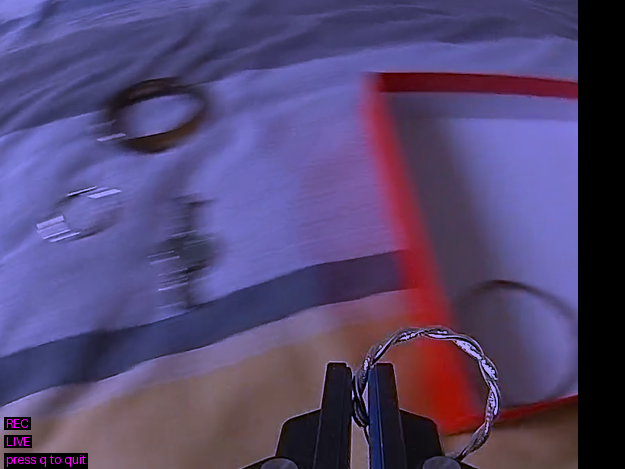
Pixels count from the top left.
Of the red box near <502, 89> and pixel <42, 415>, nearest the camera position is pixel <42, 415>.
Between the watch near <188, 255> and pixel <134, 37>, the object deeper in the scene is pixel <134, 37>.
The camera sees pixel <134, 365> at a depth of 7.9 inches.
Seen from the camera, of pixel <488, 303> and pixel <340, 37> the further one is pixel <340, 37>.
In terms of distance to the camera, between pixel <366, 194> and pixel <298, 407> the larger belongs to pixel <366, 194>.
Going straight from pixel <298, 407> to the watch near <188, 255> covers 3.9 inches.
